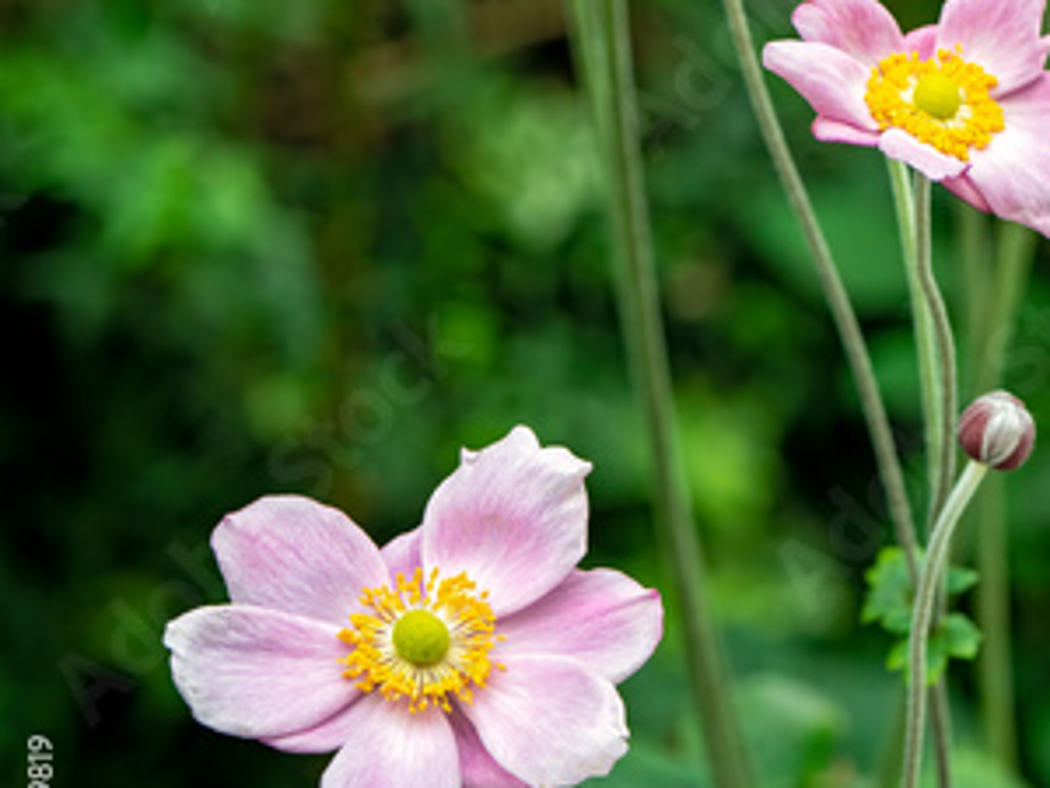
Jaw opening for the pink petal located at 509,520? Report lengths in cm. Tell me briefly. Something like 2.0cm.
Jaw opening for the yellow stamen ring located at 421,639? Report lengths in cm. Tell me briefly. Something like 1.9cm.
Estimate the true distance between the pink petal located at 509,520 and the yellow stamen ring located at 421,639. Report lengths in cm. Tell me briefly. It comes to 1.9cm.
Depth to the pink petal located at 509,520, please. Report lengths in cm. Tell me briefly. Depth: 36.2cm.
What depth does the camera see the pink anemone flower located at 425,649 at? Report lengths in cm. Tell me briefly. The camera is 35.7cm from the pink anemone flower located at 425,649.
